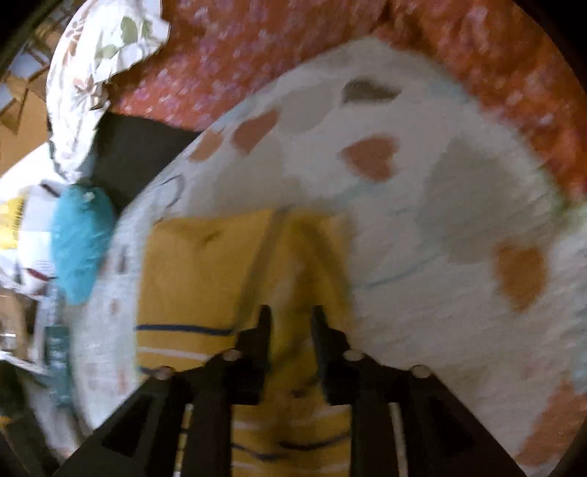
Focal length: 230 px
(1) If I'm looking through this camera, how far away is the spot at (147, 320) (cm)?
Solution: 16.9 cm
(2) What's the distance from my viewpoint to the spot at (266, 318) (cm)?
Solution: 10.7 cm
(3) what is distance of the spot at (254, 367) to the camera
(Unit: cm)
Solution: 7.8 cm
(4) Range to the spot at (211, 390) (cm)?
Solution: 6.0 cm
